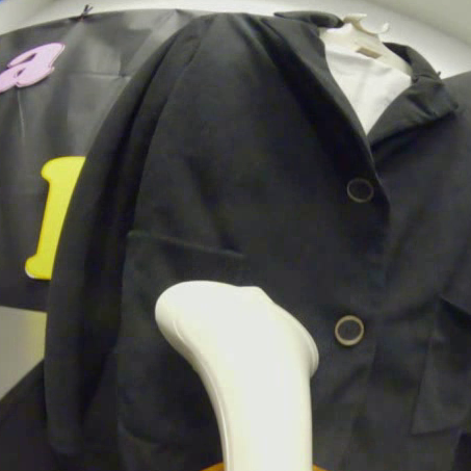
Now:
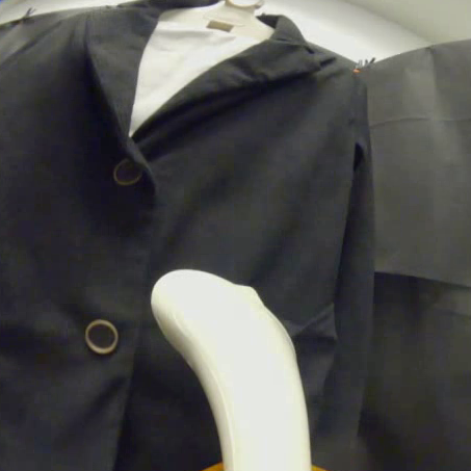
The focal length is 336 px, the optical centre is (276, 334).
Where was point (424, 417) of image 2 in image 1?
out of view
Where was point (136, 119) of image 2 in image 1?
[365, 128]
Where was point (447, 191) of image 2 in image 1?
out of view
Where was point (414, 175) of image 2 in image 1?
out of view
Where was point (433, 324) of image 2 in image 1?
out of view
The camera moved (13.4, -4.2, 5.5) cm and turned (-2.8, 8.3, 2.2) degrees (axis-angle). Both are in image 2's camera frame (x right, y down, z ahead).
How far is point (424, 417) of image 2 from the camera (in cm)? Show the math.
In image 1: out of view, so can't triangulate
Estimated depth ≈ 46.7 cm
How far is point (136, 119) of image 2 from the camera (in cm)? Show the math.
In image 1: (365, 128)
Lens distortion: too large to triangulate
Estimated depth ≈ 17.0 cm
